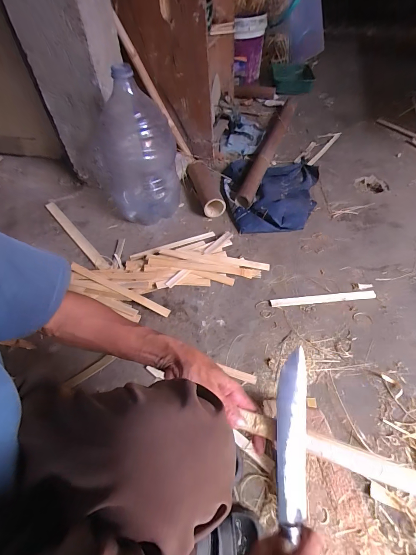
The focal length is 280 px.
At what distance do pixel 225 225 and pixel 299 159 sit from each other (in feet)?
1.822

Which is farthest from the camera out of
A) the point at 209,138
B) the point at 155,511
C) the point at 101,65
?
the point at 209,138

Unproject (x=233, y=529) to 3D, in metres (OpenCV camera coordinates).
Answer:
(0.044, 0.427, 0.481)

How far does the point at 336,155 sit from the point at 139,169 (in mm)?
924

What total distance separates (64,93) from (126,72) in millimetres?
266

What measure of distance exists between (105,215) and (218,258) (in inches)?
19.55

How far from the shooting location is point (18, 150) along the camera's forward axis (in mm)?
1377

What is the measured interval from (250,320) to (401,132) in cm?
138.6

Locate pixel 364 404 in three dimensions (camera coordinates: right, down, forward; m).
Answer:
(0.356, 0.288, 0.644)

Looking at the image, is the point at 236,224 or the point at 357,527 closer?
the point at 357,527

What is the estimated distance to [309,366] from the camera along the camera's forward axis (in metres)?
0.703

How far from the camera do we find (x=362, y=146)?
1.389m

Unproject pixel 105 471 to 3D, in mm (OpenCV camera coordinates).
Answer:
(-70, 131, 193)

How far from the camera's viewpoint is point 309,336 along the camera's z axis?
757mm

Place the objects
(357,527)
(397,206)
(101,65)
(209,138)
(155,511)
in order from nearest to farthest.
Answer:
(155,511), (357,527), (101,65), (397,206), (209,138)

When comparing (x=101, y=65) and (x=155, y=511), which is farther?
(x=101, y=65)

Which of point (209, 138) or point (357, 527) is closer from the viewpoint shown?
point (357, 527)

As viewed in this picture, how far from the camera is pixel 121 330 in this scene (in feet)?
1.362

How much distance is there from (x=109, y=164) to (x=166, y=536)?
3.581 ft

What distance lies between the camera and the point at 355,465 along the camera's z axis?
31.1cm

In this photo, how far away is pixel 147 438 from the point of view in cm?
19.2

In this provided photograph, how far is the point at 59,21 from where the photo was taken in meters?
0.818

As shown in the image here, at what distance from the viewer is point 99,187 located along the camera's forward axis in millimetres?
1179
